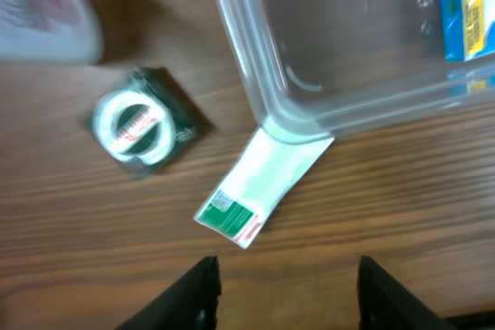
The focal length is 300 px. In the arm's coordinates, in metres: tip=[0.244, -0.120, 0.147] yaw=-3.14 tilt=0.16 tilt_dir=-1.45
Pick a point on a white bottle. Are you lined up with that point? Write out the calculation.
White bottle: at (48, 28)
Going straight down, the gripper lands at: (293, 151)
Error right in the picture: about -0.149 m
Error up in the picture: about 0.085 m
Picture right, in the arm's axes = (cos(yaw), sin(yaw)) = (cos(-3.14), sin(-3.14)) = (-1.000, -0.002)
Picture up, in the arm's axes = (-sin(yaw), cos(yaw)) = (0.002, -1.000)
Move = error right * picture right + error up * picture up = -0.149 * (-1.000, -0.002) + 0.085 * (0.002, -1.000) = (0.149, -0.085) m
New position = tip + move = (0.244, -0.120) + (0.149, -0.085) = (0.393, -0.205) m
Length of the move = sqrt(0.149^2 + (-0.085)^2) = 0.172 m
Lined up (within 0.02 m)? 0.172 >= 0.02, so no
